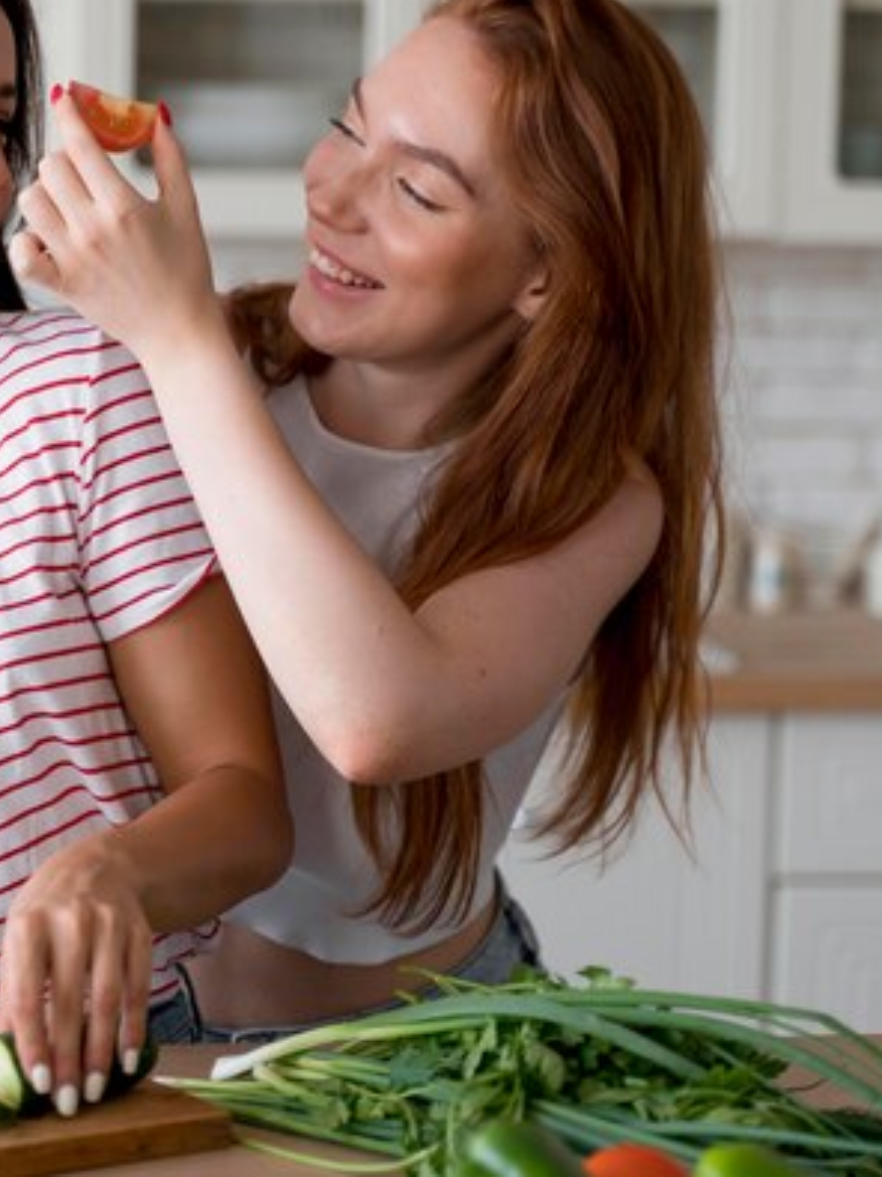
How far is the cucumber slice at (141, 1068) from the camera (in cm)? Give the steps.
Opposite edges: (101, 1097), (158, 1048)
Real size ≈ 4.4 cm
Size in the image = √((158 - 101)² + (1097 - 1048)²) = 75 px
Focal length ≈ 2770 px
Depth = focal length × real size / size in the image = 2770 × 4.4 / 75 = 162.5 cm
